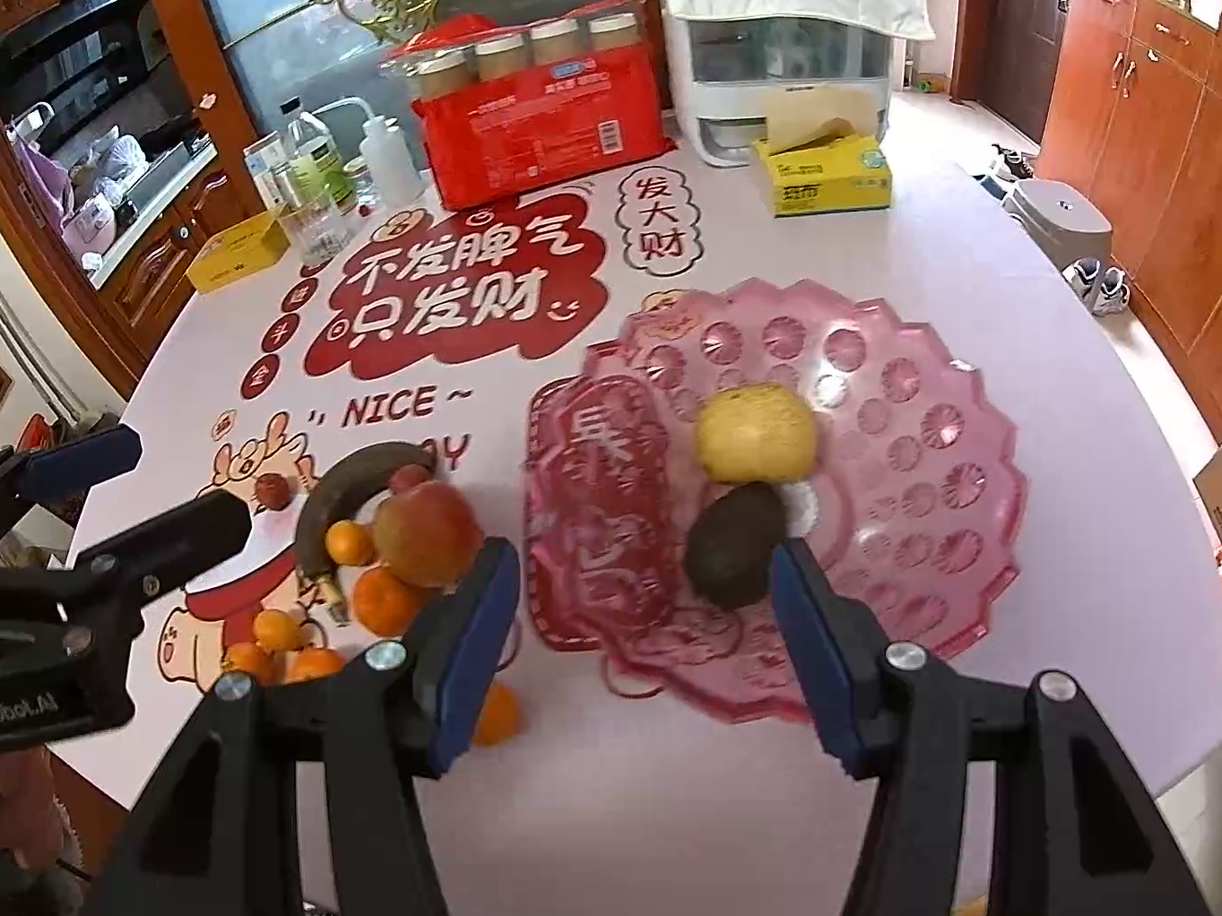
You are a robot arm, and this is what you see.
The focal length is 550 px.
> Which piece, left or right, would the yellow pear-like fruit at x=758, y=434 land in if the picture were sliced top to bottom at a point between the red-yellow apple and the yellow pear-like fruit at x=758, y=434?
Right
> Cropping away the half of the image without the blackened banana, which half would be kept, left or right?
Left
> Moving the red-yellow apple the least distance sideways to touch a side border, which border, right or left, would it touch?
Left
> If every pixel's x is replaced by the image width minus x, which side of the dark avocado does the blackened banana land on, right or left?
Right
